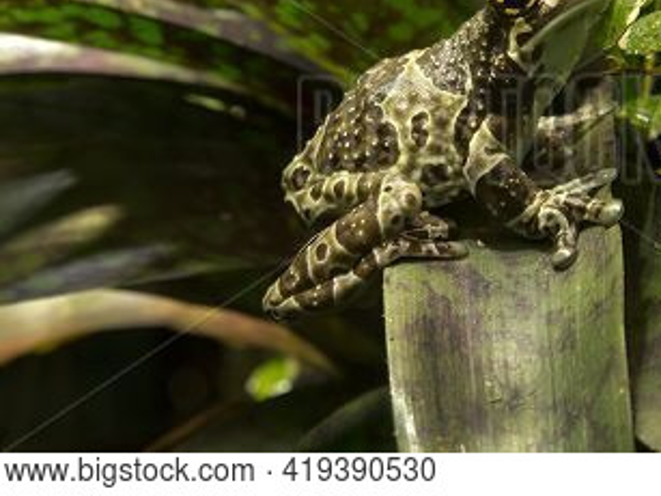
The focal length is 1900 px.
Q1. distance camera the spot at pixel (91, 257)
Report lengths in cm.
A1. 37.0 cm

Q2. Distance from the frog located at (448, 143) to the spot at pixel (392, 244)? Report lengths in cm.
A2. 2.6 cm

Q3. Which is further off, the spot at pixel (259, 128) or the broad green leaf located at (504, 331)?
A3. the spot at pixel (259, 128)

Q4. The spot at pixel (102, 126) vs the spot at pixel (392, 244), which is nearer the lens?
A4. the spot at pixel (392, 244)

Q5. Estimate how far from the lens the frog located at (448, 143) is. Report lengths in cm.
A5. 34.5 cm

Q6. Could you tell me how far apart the spot at pixel (259, 128) and the broad green leaf located at (504, 331) really are? Report lengths in cm.
A6. 11.7 cm

